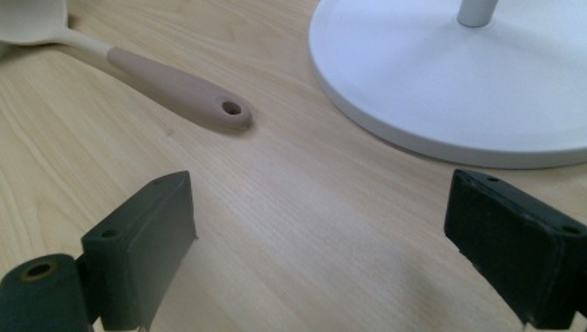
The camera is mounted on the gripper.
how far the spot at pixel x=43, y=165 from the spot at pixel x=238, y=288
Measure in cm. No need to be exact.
16cm
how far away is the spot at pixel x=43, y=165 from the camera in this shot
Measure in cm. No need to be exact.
19cm
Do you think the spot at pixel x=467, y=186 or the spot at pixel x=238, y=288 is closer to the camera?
The spot at pixel x=467, y=186
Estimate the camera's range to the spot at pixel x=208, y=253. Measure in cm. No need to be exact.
14cm
